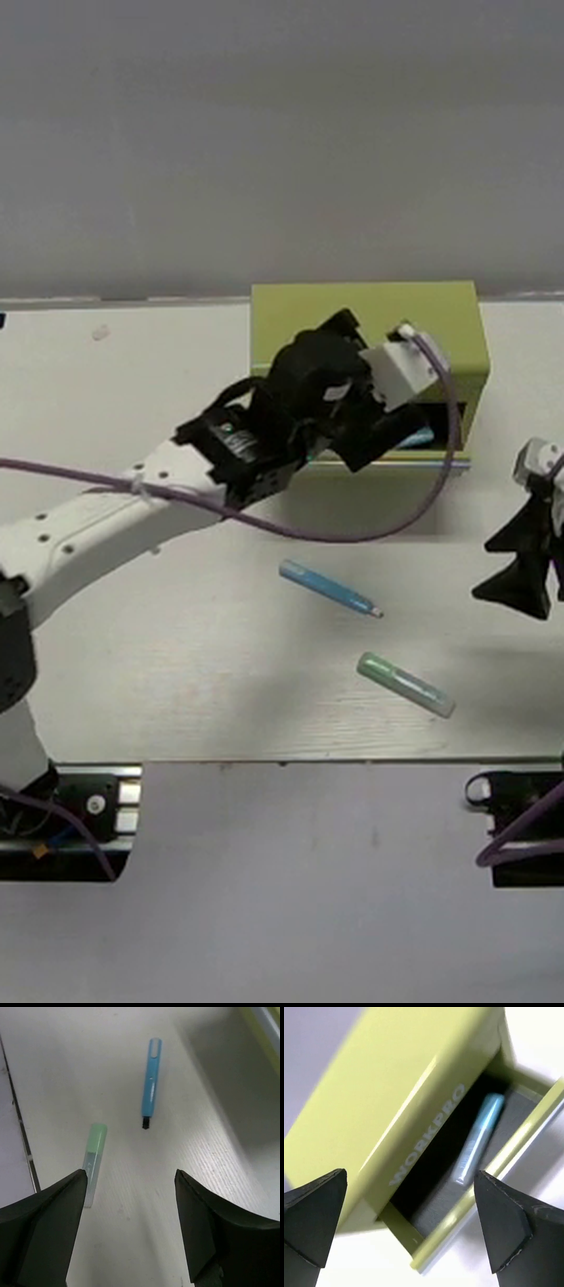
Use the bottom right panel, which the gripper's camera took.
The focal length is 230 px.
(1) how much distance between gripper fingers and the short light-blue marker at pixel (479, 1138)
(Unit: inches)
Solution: 6.1 inches
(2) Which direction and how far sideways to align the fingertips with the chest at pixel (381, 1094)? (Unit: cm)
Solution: left: 3.1 centimeters
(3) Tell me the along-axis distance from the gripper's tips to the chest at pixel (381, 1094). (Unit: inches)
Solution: 4.0 inches
